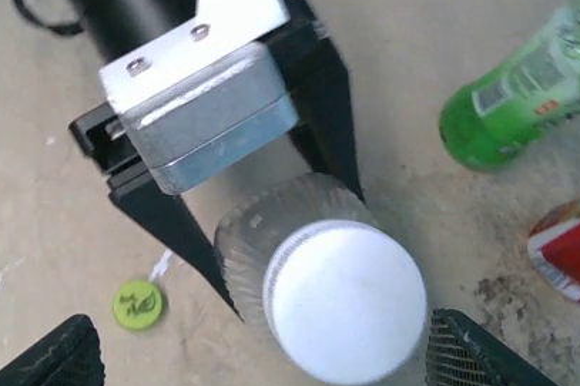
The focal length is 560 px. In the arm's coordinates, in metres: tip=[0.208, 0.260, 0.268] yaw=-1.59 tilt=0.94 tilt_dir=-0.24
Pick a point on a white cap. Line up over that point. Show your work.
White cap: at (347, 301)
Where the gripper would land: (142, 382)
Offset right in the picture: about 0.031 m
Offset up in the picture: about 0.014 m
Picture right, in the arm's axes = (cos(yaw), sin(yaw)) = (cos(-1.59), sin(-1.59)) = (-0.019, -1.000)
Picture up, in the arm's axes = (-sin(yaw), cos(yaw)) = (1.000, -0.019)
Move = offset right * picture right + offset up * picture up = 0.031 * (-0.019, -1.000) + 0.014 * (1.000, -0.019) = (0.013, -0.031) m
New position = tip + move = (0.208, 0.260) + (0.013, -0.031) = (0.221, 0.229) m
Distance to move = sqrt(0.013^2 + (-0.031)^2) = 0.034 m
Lined up before the move (within 0.02 m)? 0.034 >= 0.02, so no
